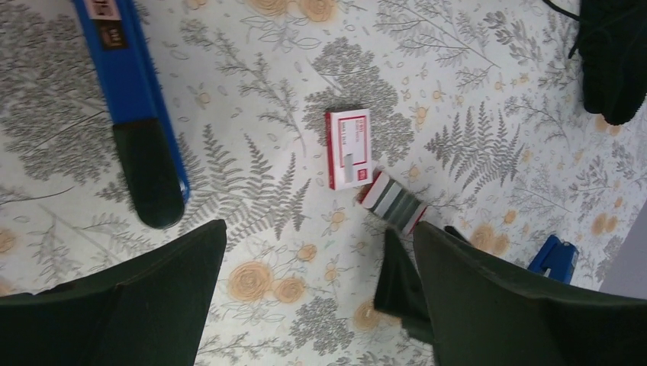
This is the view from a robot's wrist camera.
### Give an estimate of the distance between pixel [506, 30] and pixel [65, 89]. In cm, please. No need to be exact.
40 cm

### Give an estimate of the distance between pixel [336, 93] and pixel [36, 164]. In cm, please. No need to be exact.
22 cm

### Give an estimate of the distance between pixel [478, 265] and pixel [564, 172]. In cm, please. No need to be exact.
46 cm

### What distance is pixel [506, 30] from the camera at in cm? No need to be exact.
34 cm

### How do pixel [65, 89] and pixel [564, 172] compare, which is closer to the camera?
pixel [65, 89]

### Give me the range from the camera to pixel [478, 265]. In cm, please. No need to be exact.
9 cm

